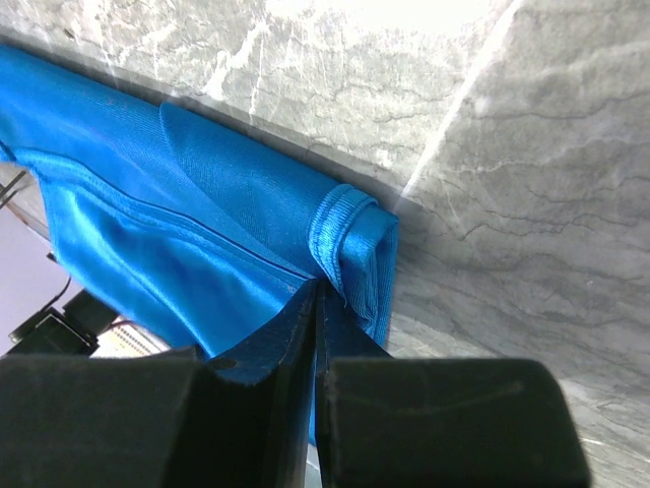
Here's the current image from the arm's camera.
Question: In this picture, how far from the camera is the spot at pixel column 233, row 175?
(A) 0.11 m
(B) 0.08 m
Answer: (A) 0.11 m

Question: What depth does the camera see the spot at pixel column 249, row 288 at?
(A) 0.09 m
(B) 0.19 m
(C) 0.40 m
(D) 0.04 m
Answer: (B) 0.19 m

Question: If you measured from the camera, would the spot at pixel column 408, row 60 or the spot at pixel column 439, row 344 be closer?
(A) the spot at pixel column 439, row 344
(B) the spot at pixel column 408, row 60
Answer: (B) the spot at pixel column 408, row 60

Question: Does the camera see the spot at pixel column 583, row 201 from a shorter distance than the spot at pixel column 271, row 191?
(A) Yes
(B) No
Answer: (A) Yes

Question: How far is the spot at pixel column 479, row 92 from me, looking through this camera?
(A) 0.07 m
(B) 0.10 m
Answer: (A) 0.07 m

